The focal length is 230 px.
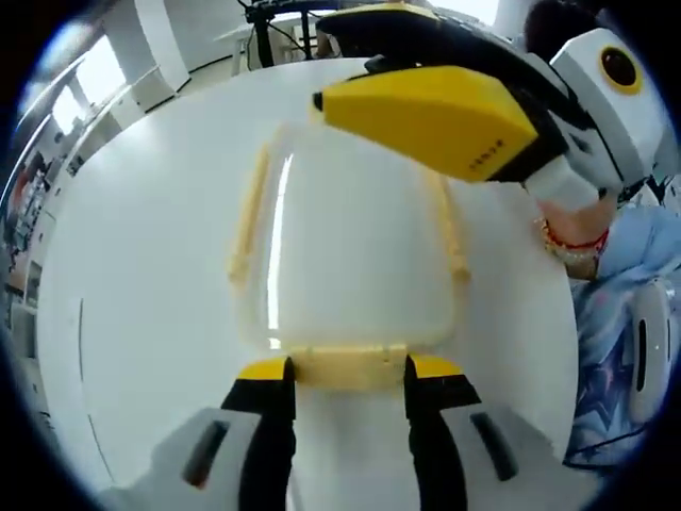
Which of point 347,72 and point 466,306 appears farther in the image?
point 347,72

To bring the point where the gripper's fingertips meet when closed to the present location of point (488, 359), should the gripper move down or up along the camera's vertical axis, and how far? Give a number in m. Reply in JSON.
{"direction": "down", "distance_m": 0.020}

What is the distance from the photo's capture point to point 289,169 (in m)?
0.178

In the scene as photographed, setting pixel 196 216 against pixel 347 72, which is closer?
pixel 196 216

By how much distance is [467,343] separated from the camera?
4.79 inches

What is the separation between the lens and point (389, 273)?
5.57 inches

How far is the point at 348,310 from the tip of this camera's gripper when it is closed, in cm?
1.9

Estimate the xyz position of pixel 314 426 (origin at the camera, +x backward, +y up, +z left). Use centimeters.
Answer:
(-10.5, -10.3, 1.9)

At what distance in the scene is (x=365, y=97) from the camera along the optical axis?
38 mm

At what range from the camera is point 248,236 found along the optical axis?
154mm

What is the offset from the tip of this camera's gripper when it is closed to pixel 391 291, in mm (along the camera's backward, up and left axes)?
(-13, 28, -30)

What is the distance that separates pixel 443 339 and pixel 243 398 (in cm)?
11.5

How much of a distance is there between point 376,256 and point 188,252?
0.148 meters

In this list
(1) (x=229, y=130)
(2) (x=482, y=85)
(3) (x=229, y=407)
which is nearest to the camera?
(2) (x=482, y=85)

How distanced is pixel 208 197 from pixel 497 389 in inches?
10.93

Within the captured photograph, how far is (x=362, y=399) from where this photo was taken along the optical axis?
11.2cm

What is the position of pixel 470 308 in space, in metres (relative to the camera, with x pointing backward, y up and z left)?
(-0.130, -0.036, -0.083)

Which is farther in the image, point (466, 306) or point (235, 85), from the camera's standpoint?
point (235, 85)

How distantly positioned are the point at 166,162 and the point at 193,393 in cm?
26.7

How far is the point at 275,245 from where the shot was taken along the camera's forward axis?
15.1cm

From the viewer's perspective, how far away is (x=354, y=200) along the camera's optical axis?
0.536 ft

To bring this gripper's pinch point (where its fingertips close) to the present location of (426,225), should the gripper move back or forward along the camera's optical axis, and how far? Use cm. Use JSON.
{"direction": "forward", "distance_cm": 3.0}

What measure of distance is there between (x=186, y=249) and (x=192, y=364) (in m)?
0.092

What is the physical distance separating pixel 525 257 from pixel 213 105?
440 millimetres

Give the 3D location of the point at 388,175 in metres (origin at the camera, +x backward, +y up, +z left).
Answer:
(-0.173, 0.064, -0.035)

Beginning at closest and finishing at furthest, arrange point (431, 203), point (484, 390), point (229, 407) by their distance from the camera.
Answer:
point (229, 407) < point (484, 390) < point (431, 203)

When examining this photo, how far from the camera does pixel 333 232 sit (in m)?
0.153
